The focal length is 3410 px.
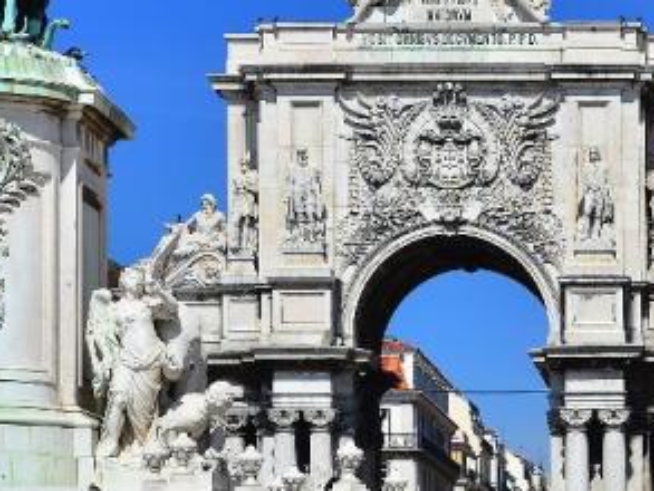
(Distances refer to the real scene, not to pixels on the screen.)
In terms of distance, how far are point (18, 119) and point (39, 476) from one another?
292 centimetres

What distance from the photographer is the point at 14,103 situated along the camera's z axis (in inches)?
1084

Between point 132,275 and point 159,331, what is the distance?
0.56 m

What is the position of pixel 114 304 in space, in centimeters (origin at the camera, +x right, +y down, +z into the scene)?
(-172, 48, 2766)

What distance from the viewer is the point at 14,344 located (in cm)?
2734

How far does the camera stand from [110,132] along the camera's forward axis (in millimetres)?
29009

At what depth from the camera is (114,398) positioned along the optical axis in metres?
27.5

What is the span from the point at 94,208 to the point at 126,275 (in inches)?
48.4

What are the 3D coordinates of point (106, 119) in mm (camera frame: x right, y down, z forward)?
(-1855, -1059, 28554)

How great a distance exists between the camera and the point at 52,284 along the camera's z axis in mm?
27589

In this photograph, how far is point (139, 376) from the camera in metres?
27.5

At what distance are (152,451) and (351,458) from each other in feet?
7.65

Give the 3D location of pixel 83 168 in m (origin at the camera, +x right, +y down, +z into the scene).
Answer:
(-2.01, -0.64, 28.10)

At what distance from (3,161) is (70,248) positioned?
90 centimetres

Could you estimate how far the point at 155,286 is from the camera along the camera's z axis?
27.9 metres

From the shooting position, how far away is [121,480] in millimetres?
27040

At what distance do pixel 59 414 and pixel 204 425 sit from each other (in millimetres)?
1209

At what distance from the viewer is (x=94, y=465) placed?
27.3 metres
